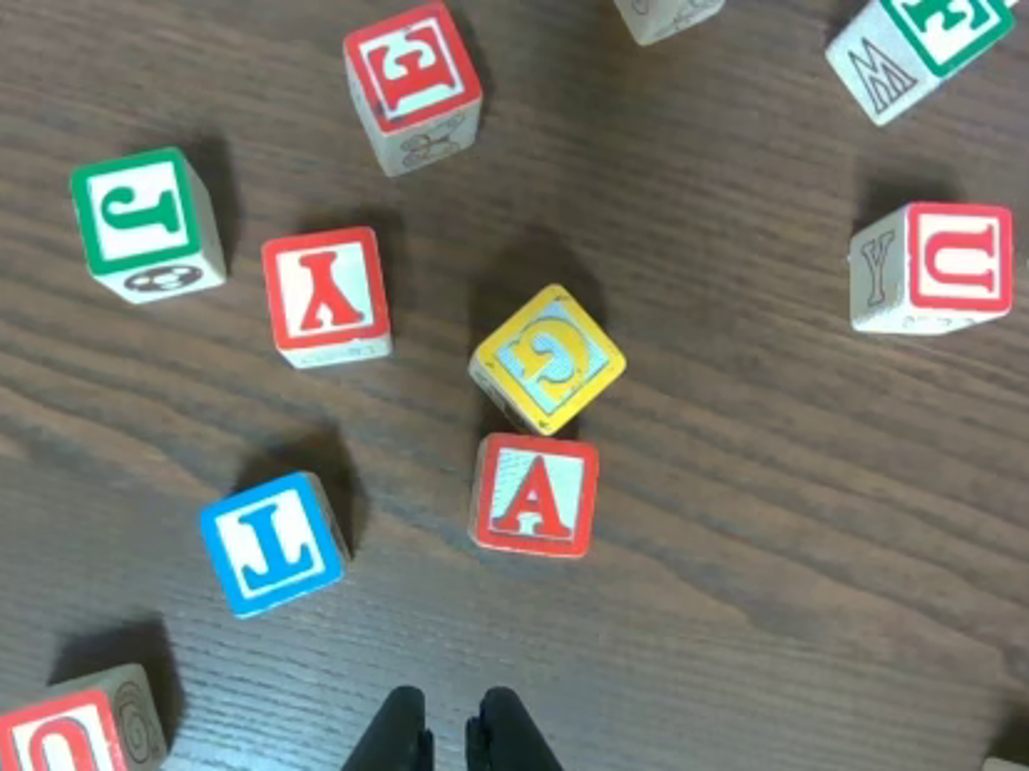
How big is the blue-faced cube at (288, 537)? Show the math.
Physical size ~ 3.3 cm
Edge pixels: (214, 567), (332, 520)
Size in pixels = sqrt((332 - 214)**2 + (567 - 520)**2) = 127 px
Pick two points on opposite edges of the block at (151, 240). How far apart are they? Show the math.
Physical size ~ 3.8 cm
Edge pixels: (132, 158), (164, 296)
Size in pixels = sqrt((164 - 132)**2 + (296 - 158)**2) = 142 px
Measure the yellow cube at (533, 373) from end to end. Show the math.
Physical size ~ 3.3 cm
Edge pixels: (500, 404), (592, 321)
Size in pixels = sqrt((592 - 500)**2 + (404 - 321)**2) = 124 px
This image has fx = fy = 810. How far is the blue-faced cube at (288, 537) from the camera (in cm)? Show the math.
Distance from the camera = focal length * physical size / size in pixels = 810 * 3.3 / 127 = 21.0 cm
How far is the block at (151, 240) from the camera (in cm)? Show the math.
Distance from the camera = focal length * physical size / size in pixels = 810 * 3.8 / 142 = 21.7 cm
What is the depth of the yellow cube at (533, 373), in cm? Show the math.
Distance from the camera = focal length * physical size / size in pixels = 810 * 3.3 / 124 = 21.6 cm
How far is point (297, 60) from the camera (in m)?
0.247
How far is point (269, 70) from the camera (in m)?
0.246
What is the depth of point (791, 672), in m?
0.243
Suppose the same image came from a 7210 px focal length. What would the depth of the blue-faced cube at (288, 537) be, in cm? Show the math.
Distance from the camera = focal length * physical size / size in pixels = 7210 * 3.3 / 127 = 187.3 cm
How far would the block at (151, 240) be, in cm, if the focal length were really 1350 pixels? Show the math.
Distance from the camera = focal length * physical size / size in pixels = 1350 * 3.8 / 142 = 36.1 cm
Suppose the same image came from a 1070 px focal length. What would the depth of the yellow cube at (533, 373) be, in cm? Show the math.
Distance from the camera = focal length * physical size / size in pixels = 1070 * 3.3 / 124 = 28.5 cm
